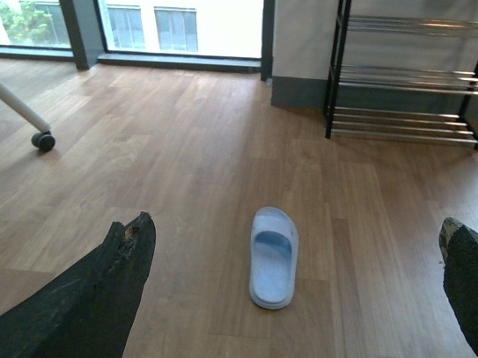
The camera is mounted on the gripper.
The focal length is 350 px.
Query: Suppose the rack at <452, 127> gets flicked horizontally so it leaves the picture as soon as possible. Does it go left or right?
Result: right
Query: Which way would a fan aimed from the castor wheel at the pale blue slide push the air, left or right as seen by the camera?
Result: right
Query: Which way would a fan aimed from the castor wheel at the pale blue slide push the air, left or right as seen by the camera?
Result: right
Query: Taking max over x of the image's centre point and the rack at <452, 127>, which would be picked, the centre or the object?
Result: the object
